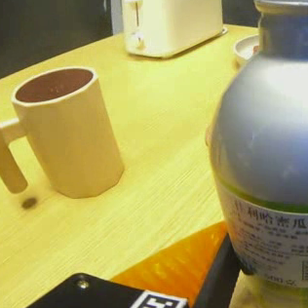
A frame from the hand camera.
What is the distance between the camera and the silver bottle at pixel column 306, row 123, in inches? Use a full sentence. The silver bottle at pixel column 306, row 123 is at a depth of 2.7 in.
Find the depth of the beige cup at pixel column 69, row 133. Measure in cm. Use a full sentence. The z-distance from the camera to the beige cup at pixel column 69, row 133 is 24.5 cm.
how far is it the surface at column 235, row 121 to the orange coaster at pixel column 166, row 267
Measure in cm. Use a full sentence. A straight line from the surface at column 235, row 121 to the orange coaster at pixel column 166, row 267 would be 7.1 cm long.
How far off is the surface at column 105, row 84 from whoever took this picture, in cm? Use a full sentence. Along the camera's viewing axis, the surface at column 105, row 84 is 51.0 cm out.
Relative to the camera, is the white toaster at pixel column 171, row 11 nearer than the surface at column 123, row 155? no
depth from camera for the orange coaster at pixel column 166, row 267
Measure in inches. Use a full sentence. The orange coaster at pixel column 166, row 267 sits 4.6 in from the camera.
